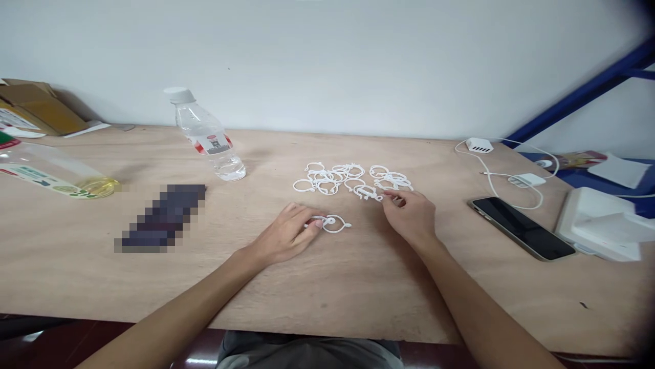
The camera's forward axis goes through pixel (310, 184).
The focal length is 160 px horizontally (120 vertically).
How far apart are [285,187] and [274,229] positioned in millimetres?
154

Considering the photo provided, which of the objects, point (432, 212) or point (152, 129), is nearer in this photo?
point (432, 212)

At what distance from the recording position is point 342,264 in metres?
0.246

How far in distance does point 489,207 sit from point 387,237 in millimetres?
601

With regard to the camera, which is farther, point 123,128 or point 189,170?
point 123,128

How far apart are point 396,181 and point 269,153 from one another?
0.348 meters

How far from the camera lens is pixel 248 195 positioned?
34.4 centimetres

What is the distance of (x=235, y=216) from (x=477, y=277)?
418 millimetres

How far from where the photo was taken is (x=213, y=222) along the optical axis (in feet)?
0.978

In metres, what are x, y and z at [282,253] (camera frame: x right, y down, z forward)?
(-0.038, 0.127, 0.218)

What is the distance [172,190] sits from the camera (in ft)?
1.042

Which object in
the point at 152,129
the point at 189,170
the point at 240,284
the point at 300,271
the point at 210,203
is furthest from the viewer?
the point at 152,129

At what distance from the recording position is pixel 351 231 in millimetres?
288

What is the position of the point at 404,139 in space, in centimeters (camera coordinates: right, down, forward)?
(32.7, -19.8, 54.7)

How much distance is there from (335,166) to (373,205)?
0.159 metres

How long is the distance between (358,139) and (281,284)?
0.525 metres

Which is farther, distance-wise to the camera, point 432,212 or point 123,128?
point 123,128

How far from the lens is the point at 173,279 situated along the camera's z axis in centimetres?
23.0

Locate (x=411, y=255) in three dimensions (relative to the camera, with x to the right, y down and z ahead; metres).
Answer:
(0.167, 0.159, 0.261)

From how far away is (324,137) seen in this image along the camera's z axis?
1.707ft

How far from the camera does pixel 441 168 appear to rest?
443 millimetres

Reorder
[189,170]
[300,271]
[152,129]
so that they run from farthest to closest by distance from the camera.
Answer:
1. [152,129]
2. [189,170]
3. [300,271]

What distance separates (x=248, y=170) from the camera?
41.2 centimetres
